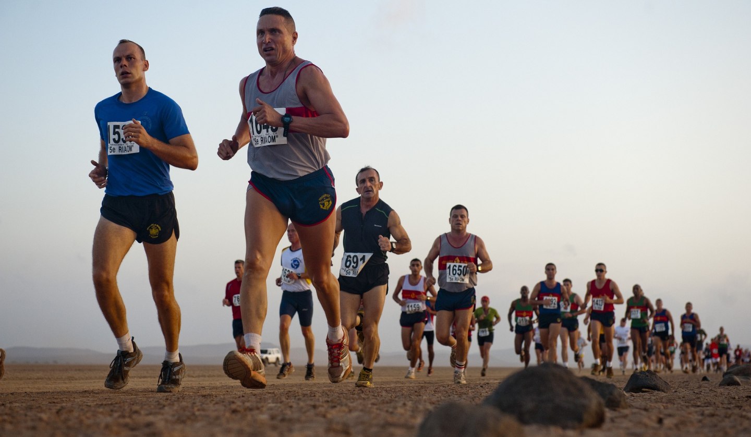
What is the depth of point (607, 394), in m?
4.63
